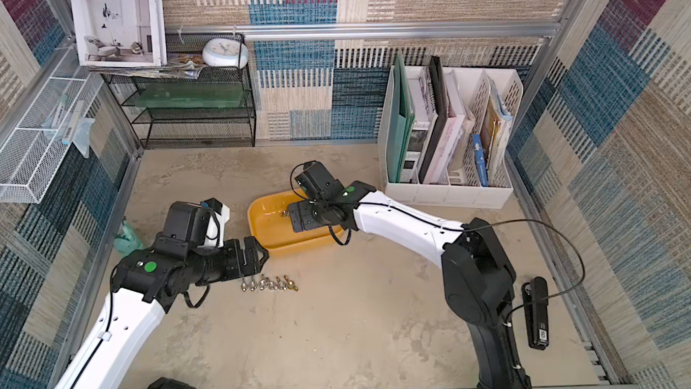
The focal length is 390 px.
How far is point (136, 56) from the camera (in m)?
0.82
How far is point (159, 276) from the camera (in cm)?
49.8
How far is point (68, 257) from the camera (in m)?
0.92
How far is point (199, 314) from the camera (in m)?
0.89
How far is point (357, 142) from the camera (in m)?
1.26
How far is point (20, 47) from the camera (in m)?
0.78
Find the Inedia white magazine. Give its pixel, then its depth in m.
(119, 19), 0.800 m
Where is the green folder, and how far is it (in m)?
(401, 124), 0.856 m
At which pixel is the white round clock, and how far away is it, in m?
(216, 51), 0.918 m
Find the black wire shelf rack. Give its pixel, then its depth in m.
(161, 103), 0.951 m
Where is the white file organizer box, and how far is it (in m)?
(453, 132), 0.958 m
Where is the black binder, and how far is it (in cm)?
(434, 63), 97.2 cm
